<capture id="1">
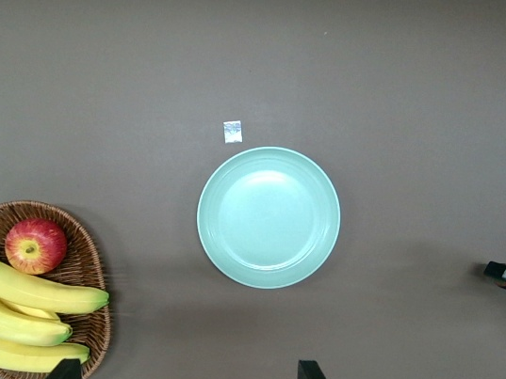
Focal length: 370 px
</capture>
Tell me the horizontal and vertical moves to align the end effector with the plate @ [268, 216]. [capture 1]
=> Right 3.4 inches and up 1.9 inches
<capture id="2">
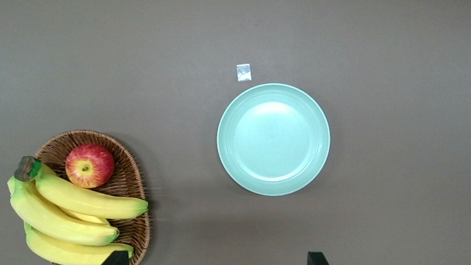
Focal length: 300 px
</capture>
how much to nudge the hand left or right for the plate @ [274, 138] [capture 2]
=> Right 2.9 inches
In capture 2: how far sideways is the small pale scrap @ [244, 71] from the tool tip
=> Right 0.8 inches
